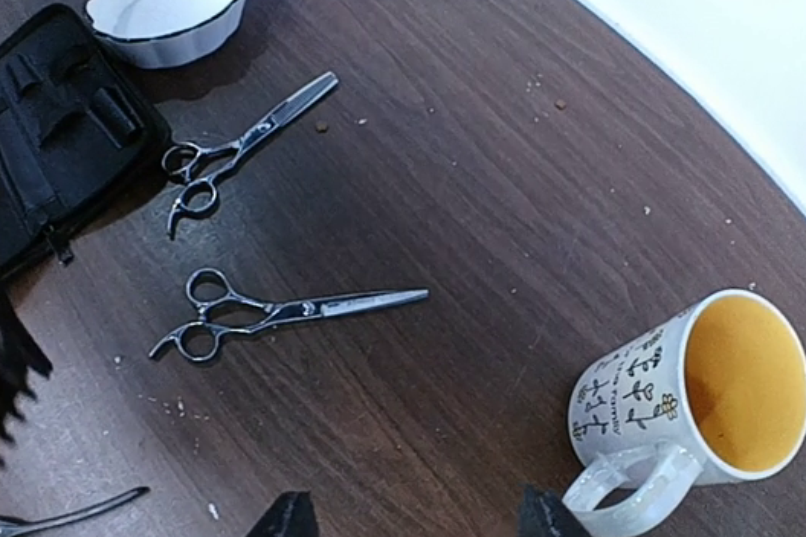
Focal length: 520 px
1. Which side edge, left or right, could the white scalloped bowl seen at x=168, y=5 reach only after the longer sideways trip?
Right
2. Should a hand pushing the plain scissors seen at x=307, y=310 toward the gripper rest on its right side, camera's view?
No
